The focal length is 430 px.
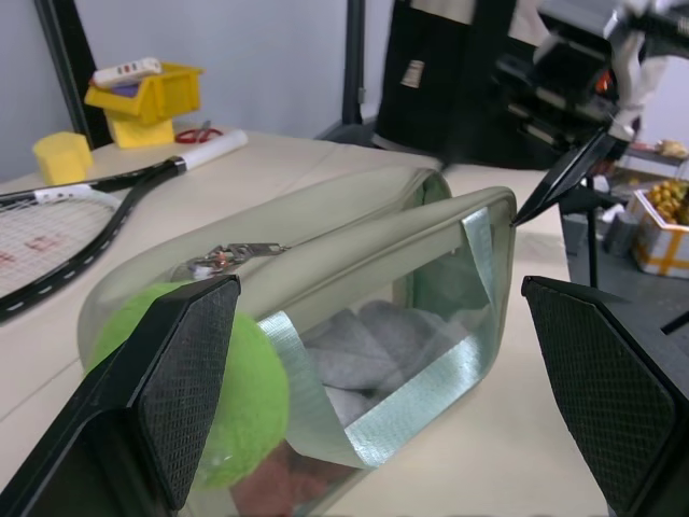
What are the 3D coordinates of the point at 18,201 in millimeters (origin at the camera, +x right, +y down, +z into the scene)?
(-402, -74, 521)

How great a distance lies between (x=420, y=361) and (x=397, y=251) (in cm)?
10.2

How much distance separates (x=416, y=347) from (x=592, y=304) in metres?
0.207

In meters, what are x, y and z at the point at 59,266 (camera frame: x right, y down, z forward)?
(-0.265, 0.005, 0.393)

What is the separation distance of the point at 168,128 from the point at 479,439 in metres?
0.715

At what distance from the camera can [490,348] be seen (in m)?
0.292

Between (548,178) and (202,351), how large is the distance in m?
0.239

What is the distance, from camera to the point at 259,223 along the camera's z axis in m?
0.219

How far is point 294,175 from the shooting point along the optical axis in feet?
2.195

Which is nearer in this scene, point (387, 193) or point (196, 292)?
point (196, 292)

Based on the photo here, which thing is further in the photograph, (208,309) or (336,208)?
(336,208)

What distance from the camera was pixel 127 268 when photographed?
0.643ft

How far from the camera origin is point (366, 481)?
0.816 feet

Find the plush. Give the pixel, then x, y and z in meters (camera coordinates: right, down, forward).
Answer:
(254, 393), at (-0.024, 0.035, 0.114)

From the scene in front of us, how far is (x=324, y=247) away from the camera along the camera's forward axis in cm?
18.2

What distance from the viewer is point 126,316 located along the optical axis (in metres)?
0.109

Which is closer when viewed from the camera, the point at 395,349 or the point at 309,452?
the point at 309,452

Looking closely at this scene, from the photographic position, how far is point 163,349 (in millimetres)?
65
